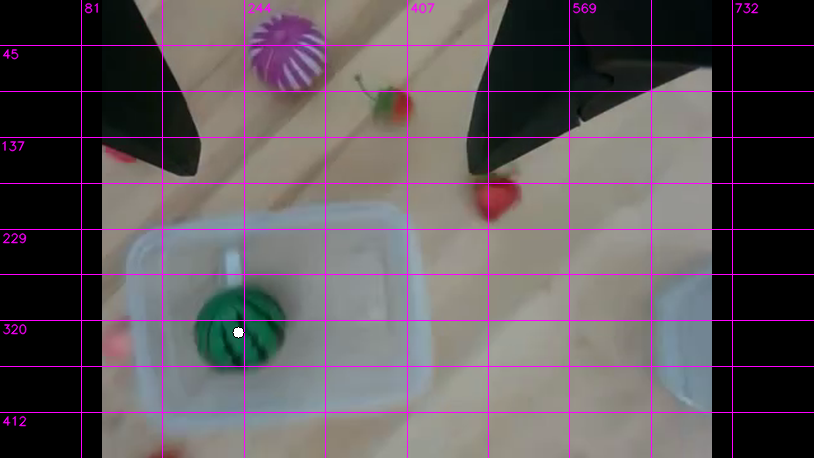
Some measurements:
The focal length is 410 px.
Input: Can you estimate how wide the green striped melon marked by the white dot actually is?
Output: 58 millimeters
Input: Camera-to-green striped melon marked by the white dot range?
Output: 269 millimeters
